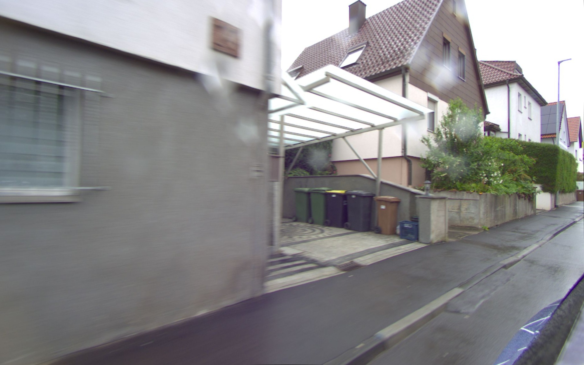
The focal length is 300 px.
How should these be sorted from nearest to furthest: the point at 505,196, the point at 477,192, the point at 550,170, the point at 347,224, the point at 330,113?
the point at 330,113
the point at 347,224
the point at 477,192
the point at 505,196
the point at 550,170

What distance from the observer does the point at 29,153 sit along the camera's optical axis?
7.82 feet

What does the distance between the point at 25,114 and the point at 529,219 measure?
47.3 ft

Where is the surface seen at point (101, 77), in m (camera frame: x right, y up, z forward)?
(-1.55, 0.81, 2.51)

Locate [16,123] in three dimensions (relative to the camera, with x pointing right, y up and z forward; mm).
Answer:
(-2153, 422, 2397)

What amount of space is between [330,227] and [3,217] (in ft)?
23.1

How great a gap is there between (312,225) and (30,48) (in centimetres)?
747

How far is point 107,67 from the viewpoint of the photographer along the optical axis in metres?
2.52

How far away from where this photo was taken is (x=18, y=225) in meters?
2.15

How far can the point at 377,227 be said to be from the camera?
7.66 m

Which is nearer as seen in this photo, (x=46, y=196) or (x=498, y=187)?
(x=46, y=196)

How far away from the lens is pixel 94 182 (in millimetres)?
2449

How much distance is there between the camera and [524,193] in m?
11.8

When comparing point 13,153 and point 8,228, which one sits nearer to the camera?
point 8,228

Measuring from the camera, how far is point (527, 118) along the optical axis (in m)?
21.9

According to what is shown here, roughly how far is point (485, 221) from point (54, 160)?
10.3 m

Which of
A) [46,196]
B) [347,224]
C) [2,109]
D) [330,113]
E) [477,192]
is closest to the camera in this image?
[2,109]

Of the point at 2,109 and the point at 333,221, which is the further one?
the point at 333,221

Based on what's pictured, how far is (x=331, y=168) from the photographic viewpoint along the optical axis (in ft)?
40.8

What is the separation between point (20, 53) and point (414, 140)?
34.8 ft

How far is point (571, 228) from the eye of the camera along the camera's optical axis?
10.0 metres

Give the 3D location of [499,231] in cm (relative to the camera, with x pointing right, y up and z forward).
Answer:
(639, -152, 910)

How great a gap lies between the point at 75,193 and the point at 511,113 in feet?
83.6
